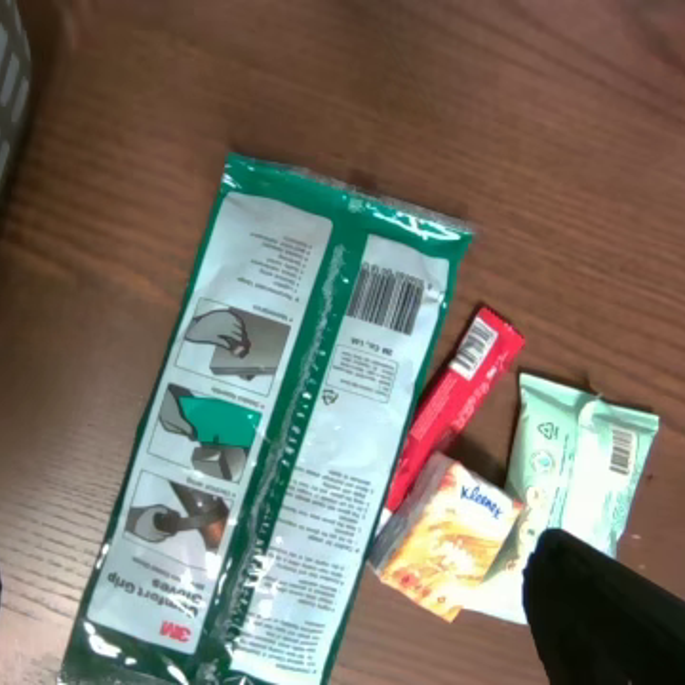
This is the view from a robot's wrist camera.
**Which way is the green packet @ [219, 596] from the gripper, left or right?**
left

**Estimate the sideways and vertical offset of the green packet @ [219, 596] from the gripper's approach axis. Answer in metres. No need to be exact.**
0.02 left, 0.19 down

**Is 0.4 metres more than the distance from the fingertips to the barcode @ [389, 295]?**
yes

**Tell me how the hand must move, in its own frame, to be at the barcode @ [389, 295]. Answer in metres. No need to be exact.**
0.07 right, 0.05 down, 0.24 forward

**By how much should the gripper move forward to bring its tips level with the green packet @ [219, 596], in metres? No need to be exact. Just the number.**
0.16

